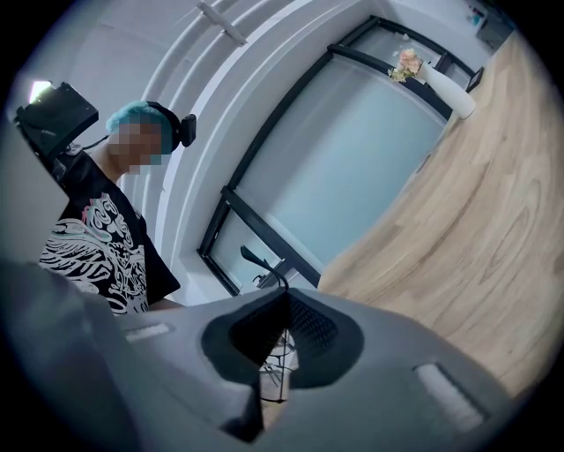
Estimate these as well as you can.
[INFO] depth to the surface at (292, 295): 0.09 m
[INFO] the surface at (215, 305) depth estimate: 0.07 m
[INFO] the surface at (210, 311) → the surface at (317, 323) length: 0.06 m
